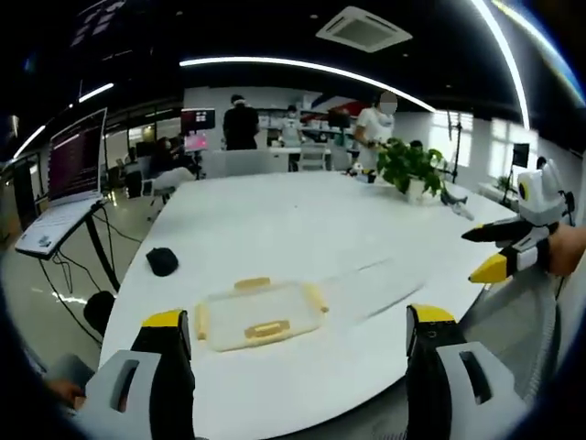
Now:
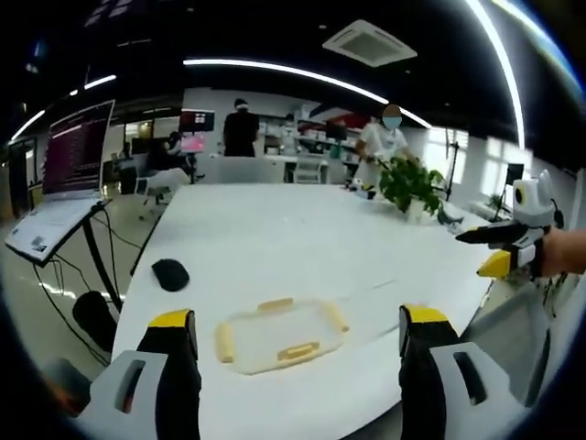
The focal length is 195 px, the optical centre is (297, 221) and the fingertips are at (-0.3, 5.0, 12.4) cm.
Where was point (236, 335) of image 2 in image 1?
[212, 314]
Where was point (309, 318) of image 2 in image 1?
[285, 298]
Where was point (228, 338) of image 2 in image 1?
[203, 316]
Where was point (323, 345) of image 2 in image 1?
[294, 324]
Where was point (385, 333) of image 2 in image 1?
[372, 315]
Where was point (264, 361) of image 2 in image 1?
[236, 339]
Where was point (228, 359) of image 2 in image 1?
[201, 336]
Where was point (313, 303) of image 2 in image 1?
[292, 284]
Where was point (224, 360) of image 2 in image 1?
[199, 337]
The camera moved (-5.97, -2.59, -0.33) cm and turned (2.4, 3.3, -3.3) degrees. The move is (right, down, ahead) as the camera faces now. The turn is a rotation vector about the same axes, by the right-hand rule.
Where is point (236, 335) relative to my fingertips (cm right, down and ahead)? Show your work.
Match in image 1: (212, 314)
Lens distortion: too large to triangulate
Estimated depth ≈ 24.7 cm
Right of the camera ≈ -9.2 cm
Down from the camera ≈ 17.3 cm
Offset = (right, down, depth) − fingertips = (-9.2, 17.3, 24.7) − (-0.3, 5.0, 12.4) = (-8.9, 12.3, 12.3) cm
Between the fingers? no
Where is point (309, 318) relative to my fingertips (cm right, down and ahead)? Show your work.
Match in image 1: (285, 298)
Lens distortion: small
Without the rotation = (285, 298) rotated by (-2.4, -3.3, 3.3) degrees = (269, 307)
Parallax in x = 269 − 309 = -40 px
Pixels from centre = 269 − 297 = -28 px
Depth = (focal length × move right − pixels from centre × move ahead) ÷ parallax = (195 × (-5.97) − (-28) × (-0.33)) ÷ (-40) = (-1164.15 − 9.24) ÷ (-40) = -1173.39 ÷ (-40) = 29.3 cm
Right of the camera ≈ 1.9 cm
Down from the camera ≈ 16.1 cm
Offset = (right, down, depth) − fingertips = (1.9, 16.1, 29.3) − (-0.3, 5.0, 12.4) = (2.2, 11.1, 16.9) cm
Between the fingers? no
